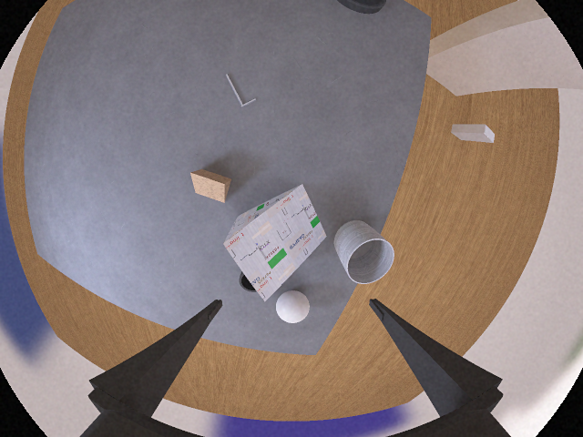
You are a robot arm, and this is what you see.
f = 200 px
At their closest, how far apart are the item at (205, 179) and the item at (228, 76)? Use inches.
3.9
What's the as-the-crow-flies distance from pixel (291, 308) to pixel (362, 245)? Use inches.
6.0
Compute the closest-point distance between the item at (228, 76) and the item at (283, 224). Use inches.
5.3
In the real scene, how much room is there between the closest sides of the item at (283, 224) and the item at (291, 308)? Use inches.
2.1
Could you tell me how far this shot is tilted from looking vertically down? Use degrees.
20
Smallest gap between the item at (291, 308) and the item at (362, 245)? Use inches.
3.4
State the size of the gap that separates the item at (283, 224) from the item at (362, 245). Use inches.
0.5
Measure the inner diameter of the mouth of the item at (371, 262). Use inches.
2.6
